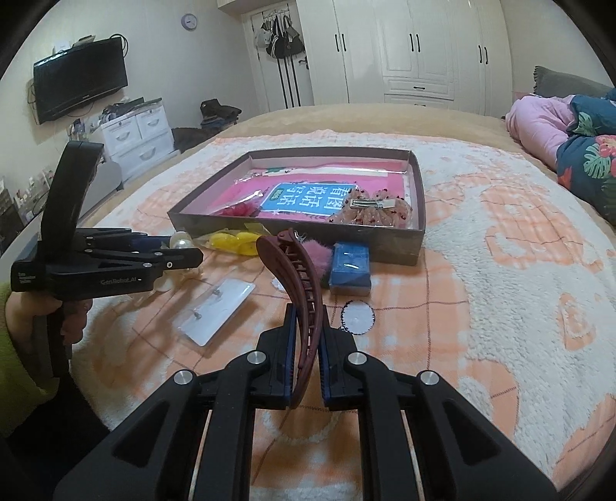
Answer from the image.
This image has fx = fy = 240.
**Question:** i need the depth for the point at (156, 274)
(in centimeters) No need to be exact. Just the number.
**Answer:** 15

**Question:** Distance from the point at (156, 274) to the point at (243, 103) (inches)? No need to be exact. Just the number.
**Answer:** 131

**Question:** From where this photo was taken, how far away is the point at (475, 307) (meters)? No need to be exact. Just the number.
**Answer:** 0.15

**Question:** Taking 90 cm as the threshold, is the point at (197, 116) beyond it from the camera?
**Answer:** yep

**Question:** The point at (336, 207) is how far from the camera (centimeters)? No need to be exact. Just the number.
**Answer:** 29

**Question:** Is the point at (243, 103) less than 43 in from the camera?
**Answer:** nope

